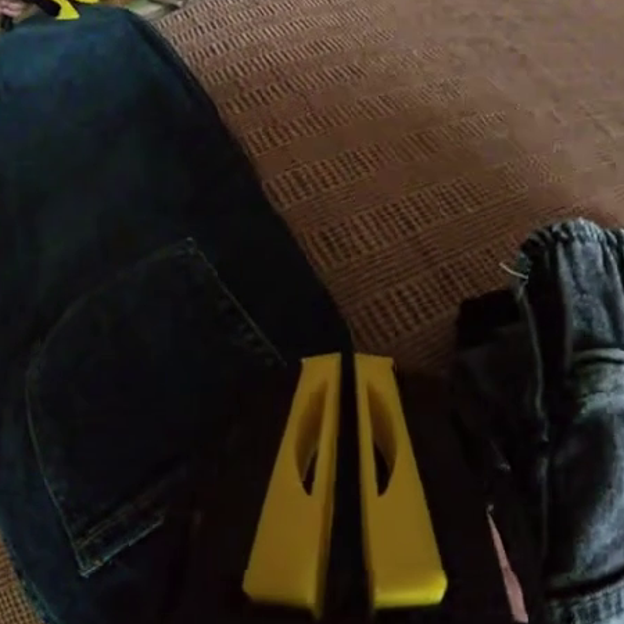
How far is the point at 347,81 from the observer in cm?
37.6

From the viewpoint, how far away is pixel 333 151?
0.33 m

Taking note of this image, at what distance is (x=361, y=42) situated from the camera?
0.42 metres

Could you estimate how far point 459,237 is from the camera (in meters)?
0.29

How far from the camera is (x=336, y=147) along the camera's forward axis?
0.33 metres

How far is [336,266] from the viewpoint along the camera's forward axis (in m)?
0.26

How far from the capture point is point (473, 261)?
28.2cm

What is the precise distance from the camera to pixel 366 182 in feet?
1.03
